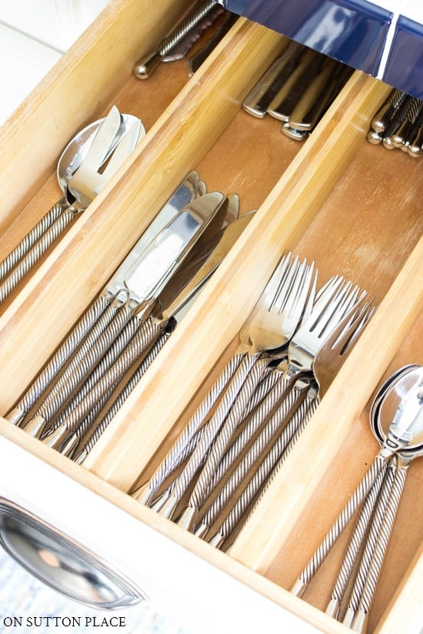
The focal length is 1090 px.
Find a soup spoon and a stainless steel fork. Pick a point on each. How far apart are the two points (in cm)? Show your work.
Soup spoon: pixel (364, 508), depth ≈ 72.3 cm
Stainless steel fork: pixel (229, 378), depth ≈ 75.5 cm
Offset across the image ≈ 12.3 cm
Depth offset = 75.5 - 72.3 = 3.2 cm
Straight-line distance = √(offset across the image² + depth offset²) = √(12.3² + 3.2²) = 12.7 cm
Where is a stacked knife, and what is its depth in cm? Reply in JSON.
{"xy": [131, 320], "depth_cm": 76.6}
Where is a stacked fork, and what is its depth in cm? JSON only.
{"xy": [258, 402], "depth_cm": 74.9}
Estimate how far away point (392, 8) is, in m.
0.653
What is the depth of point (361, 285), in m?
0.798
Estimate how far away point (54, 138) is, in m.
0.806
